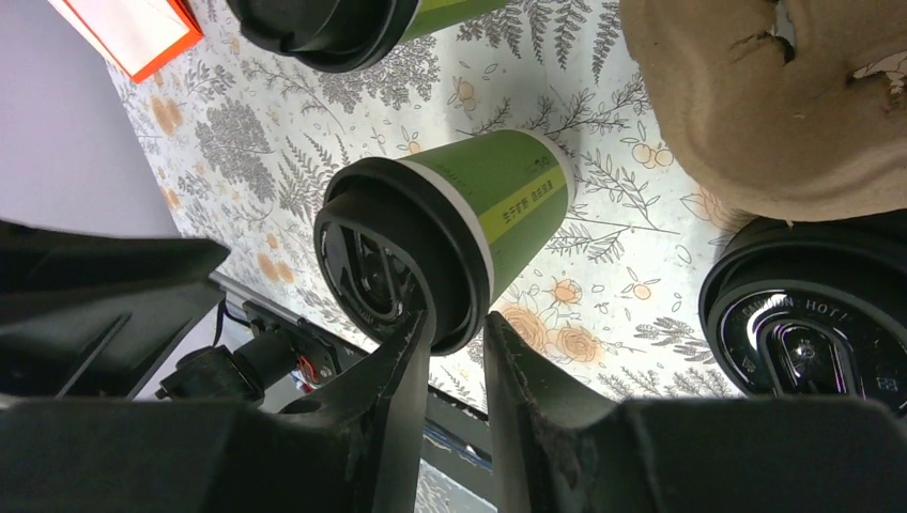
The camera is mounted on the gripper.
[INFO] the green cup at (435, 221) long side (cm): 12
[INFO] width (the green cup at (435, 221)) (cm): 8
[INFO] the green cup at (435, 221) ↔ the black lid at (338, 34) distance (cm): 7
